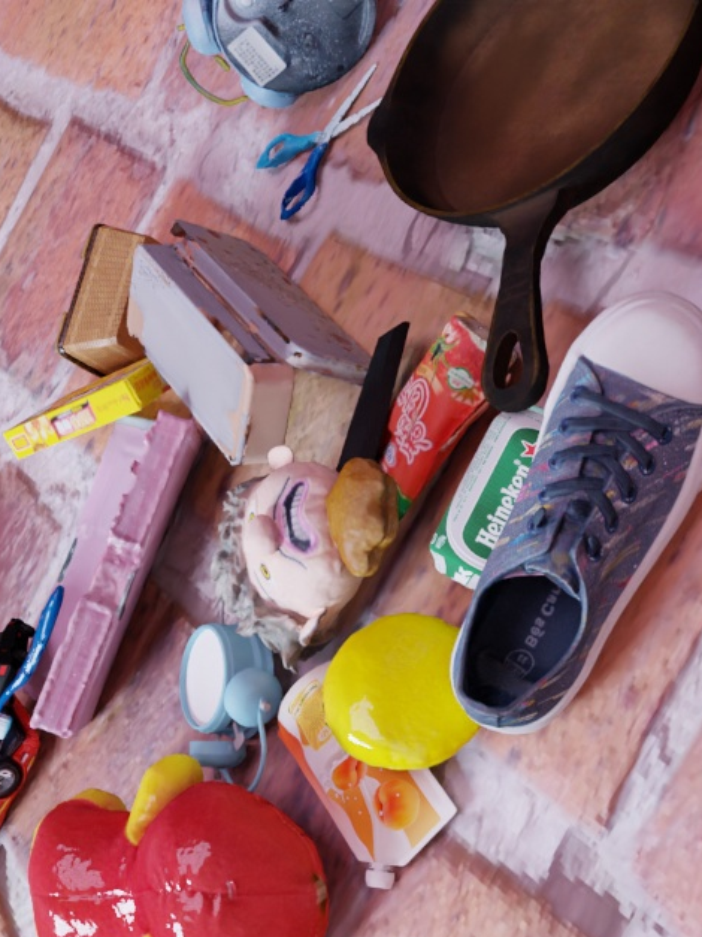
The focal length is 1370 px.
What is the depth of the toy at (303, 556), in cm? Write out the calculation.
Edges: (368, 459), (230, 620)
Actual size across the view ≈ 12.2 cm
Size in the image = √((368 − 230)² + (620 − 459)²) = 212 px
Depth = focal length × actual size / size in the image = 1370 × 12.2 / 212 = 78.8 cm
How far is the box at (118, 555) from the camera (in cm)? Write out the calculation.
Edges: (166, 413), (40, 730)
Actual size across the view ≈ 24.5 cm
Size in the image = √((166 − 40)² + (730 − 413)²) = 341 px
Depth = focal length × actual size / size in the image = 1370 × 24.5 / 341 = 98.4 cm
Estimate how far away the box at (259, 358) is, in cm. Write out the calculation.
Edges: (134, 250), (340, 448)
Actual size across the view ≈ 19.4 cm
Size in the image = √((340 − 134)² + (448 − 250)²) = 286 px
Depth = focal length × actual size / size in the image = 1370 × 19.4 / 286 = 92.9 cm
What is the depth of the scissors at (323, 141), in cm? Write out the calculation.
Edges: (378, 64), (280, 201)
Actual size across the view ≈ 12.1 cm
Size in the image = √((378 − 280)² + (201 − 64)²) = 168 px
Depth = focal length × actual size / size in the image = 1370 × 12.1 / 168 = 98.7 cm
